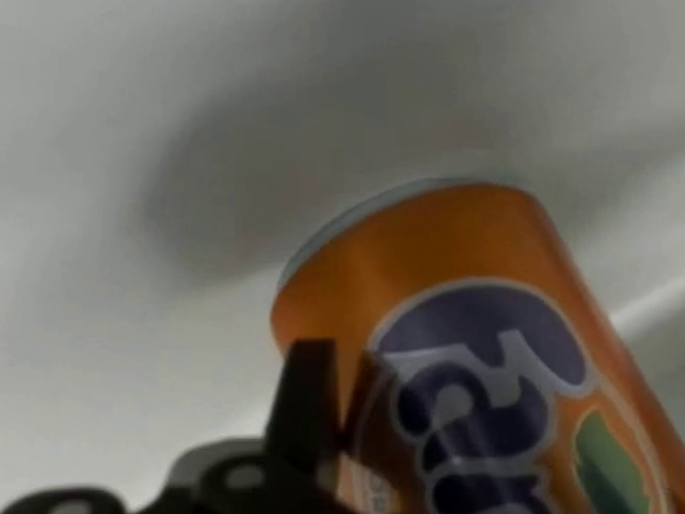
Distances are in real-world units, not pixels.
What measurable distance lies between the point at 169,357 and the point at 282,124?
66mm

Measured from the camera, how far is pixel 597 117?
179mm

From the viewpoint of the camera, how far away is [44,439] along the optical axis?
0.202m

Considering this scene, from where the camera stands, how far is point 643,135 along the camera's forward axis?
0.628 ft

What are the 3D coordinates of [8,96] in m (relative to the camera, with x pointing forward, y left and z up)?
(0.120, 0.039, 0.019)

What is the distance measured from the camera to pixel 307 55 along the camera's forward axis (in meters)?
0.134

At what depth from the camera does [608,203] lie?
0.695 ft

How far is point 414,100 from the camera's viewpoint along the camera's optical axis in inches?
5.99

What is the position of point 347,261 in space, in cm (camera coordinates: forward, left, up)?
(16.8, -0.1, -0.1)

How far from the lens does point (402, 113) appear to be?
0.154 m

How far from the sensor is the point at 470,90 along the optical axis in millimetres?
156

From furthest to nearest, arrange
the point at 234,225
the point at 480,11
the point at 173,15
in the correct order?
the point at 234,225 → the point at 480,11 → the point at 173,15

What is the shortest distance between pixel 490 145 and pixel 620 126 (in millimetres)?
30

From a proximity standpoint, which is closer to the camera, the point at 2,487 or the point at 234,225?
the point at 234,225

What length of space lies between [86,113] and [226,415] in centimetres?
11.2

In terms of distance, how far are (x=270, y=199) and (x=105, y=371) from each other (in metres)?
0.052

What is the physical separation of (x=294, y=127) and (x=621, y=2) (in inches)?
2.14

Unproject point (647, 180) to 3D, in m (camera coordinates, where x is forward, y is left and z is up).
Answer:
(0.211, -0.066, 0.017)

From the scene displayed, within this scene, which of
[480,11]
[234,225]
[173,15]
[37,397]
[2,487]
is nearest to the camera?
[173,15]

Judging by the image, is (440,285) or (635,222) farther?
(635,222)

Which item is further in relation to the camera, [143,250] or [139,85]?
[143,250]

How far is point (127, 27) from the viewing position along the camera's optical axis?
118mm

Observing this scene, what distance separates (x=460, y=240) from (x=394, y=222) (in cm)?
1.2
